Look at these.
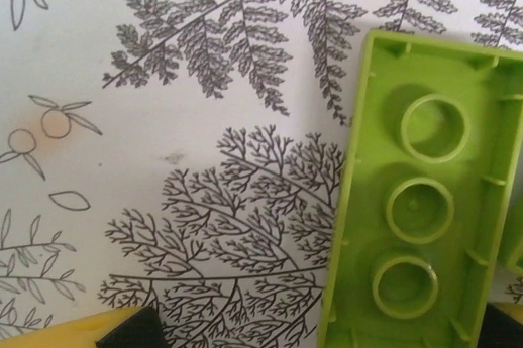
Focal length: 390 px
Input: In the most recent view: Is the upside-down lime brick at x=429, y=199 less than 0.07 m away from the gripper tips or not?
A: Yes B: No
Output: A
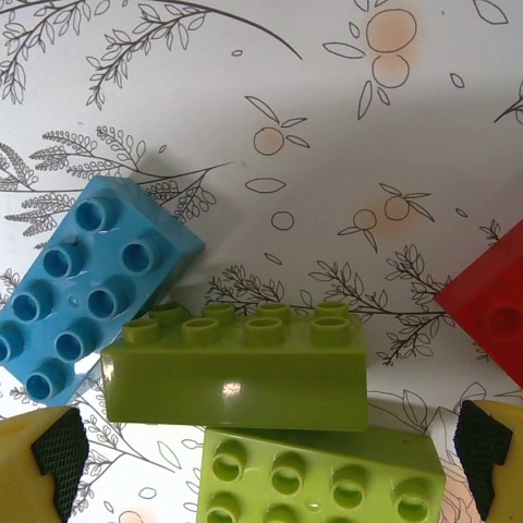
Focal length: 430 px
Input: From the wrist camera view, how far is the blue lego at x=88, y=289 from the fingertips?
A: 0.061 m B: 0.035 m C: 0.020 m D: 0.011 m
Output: A
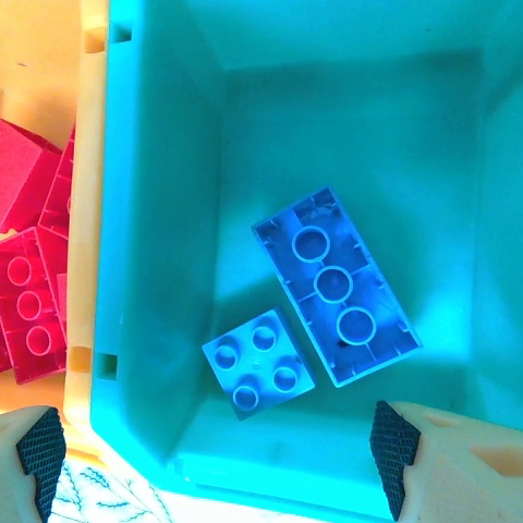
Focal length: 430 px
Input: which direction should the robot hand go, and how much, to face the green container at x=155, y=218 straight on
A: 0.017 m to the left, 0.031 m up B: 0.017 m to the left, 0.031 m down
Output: A
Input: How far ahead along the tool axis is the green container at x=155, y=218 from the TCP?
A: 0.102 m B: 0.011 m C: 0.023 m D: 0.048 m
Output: D
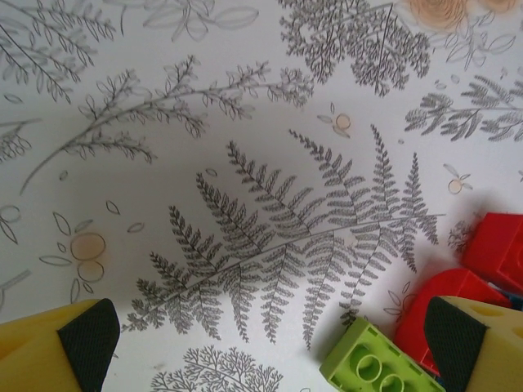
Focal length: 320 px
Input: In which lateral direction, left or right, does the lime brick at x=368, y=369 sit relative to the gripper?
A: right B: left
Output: A
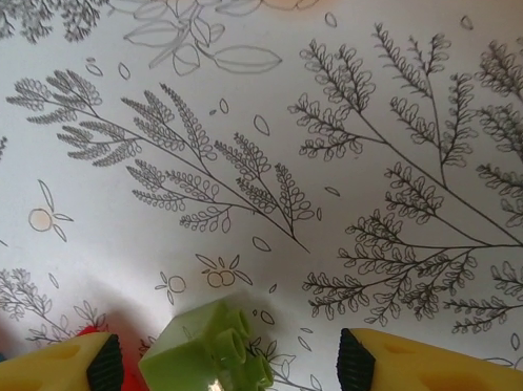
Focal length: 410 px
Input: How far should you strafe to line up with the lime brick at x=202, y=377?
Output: 0.007 m to the left
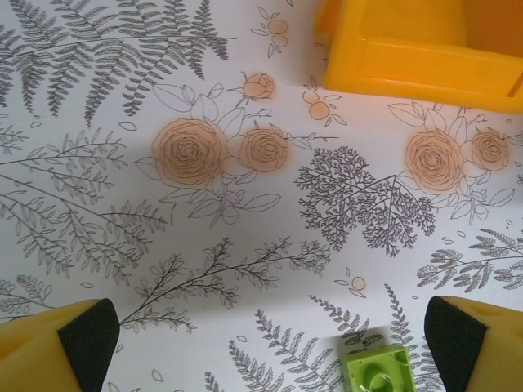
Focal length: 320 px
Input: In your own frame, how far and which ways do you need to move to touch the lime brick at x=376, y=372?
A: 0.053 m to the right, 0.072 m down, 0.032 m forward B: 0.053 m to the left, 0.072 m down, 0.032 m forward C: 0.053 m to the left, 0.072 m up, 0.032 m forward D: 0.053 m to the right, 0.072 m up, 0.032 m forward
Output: A
